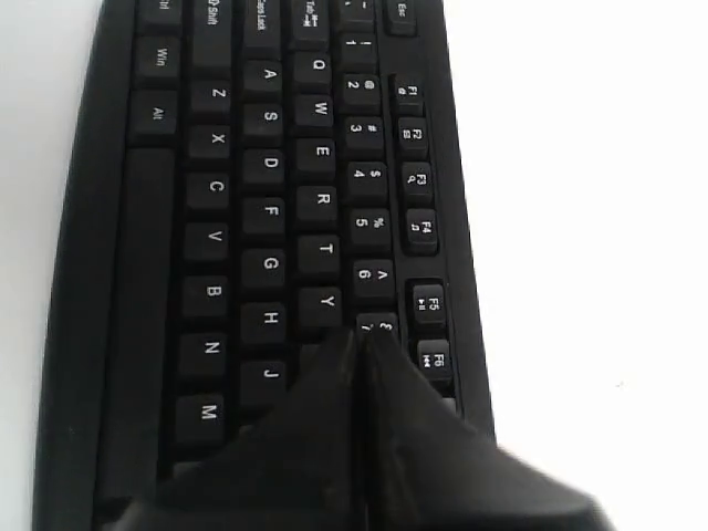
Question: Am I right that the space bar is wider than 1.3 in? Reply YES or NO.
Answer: NO.

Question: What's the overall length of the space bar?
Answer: 4 in.

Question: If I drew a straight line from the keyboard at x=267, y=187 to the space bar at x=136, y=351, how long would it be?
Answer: 3 in.

